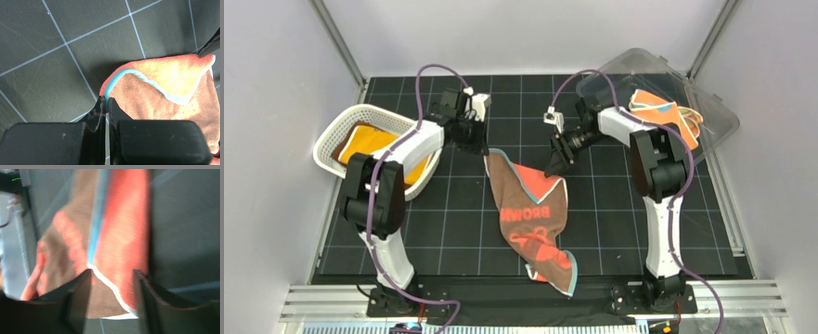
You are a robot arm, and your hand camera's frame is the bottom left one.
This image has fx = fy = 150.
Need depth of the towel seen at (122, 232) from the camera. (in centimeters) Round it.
Roughly 17 cm.
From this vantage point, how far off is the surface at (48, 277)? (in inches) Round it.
Approximately 11 in.
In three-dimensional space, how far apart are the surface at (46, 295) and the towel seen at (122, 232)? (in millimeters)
I'd say 111 mm.
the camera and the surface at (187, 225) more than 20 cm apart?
no
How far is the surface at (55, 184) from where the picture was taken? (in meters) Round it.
Its depth is about 0.30 m.
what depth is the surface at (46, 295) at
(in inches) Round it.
Estimated at 3 in.
